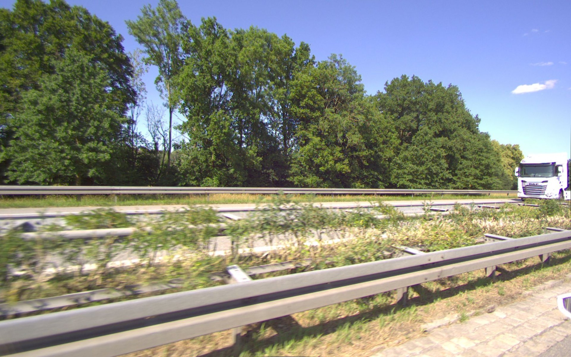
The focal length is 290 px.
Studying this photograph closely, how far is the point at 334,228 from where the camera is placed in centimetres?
353

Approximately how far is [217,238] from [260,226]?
0.47 m

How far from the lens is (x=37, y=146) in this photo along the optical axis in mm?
19688

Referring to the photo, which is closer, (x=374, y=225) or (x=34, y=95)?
(x=374, y=225)

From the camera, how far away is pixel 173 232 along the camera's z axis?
2.68m

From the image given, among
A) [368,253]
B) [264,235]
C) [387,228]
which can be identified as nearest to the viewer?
[368,253]

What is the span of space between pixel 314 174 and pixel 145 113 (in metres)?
26.6

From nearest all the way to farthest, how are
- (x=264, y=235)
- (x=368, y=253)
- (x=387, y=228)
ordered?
(x=368, y=253) < (x=264, y=235) < (x=387, y=228)

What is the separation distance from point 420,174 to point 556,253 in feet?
150

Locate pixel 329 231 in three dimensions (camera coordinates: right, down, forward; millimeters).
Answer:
(498, 571, 3441)

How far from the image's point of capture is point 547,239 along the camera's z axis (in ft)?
15.6

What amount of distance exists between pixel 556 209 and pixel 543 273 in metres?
3.25

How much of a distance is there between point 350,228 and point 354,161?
51466 millimetres

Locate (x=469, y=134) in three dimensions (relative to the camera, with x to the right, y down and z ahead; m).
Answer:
(40.85, -10.06, 65.97)

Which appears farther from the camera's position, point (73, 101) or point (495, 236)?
point (73, 101)

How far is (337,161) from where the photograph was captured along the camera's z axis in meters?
44.4

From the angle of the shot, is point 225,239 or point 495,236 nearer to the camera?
point 225,239

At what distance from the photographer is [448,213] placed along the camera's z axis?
503 centimetres

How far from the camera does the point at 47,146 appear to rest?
2054 centimetres

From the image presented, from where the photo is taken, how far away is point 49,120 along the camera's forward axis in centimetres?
2134

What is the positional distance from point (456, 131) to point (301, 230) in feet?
204

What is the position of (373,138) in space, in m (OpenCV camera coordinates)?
(15.56, -7.35, 53.34)

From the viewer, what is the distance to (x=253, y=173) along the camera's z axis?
4197 centimetres
